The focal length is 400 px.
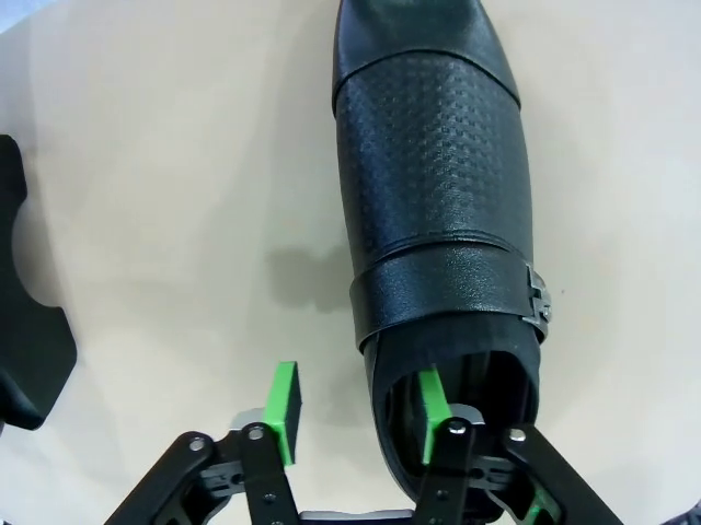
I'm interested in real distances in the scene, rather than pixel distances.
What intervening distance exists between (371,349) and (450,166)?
2.58 inches

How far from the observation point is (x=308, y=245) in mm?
205

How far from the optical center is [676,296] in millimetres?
211

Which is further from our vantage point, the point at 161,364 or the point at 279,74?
the point at 161,364

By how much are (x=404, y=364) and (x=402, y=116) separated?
0.083m

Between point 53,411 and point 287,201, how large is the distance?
0.925 ft

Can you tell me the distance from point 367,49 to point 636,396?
303 mm

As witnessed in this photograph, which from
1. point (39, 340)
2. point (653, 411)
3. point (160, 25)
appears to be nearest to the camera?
point (160, 25)

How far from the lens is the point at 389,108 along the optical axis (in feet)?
0.435

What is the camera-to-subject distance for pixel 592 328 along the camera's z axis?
21.9 cm

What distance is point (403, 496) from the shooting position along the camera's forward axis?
0.894 feet

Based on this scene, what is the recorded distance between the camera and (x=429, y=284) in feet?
0.389

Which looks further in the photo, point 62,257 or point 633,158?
point 62,257

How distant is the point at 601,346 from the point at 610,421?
0.082 metres

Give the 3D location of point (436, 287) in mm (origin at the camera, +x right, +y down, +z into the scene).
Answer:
(26, 5, 118)

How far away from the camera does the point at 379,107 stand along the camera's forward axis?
13.4cm

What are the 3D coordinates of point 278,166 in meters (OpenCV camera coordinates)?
(-0.035, -0.052, 0.191)

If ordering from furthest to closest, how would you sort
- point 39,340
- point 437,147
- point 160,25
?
point 39,340 > point 160,25 > point 437,147

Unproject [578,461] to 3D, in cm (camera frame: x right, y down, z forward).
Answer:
(19.0, 15.8, 26.3)

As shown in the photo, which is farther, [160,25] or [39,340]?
[39,340]

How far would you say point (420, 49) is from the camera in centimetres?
13.1

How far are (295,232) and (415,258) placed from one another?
9.5cm

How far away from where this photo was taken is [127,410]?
251mm
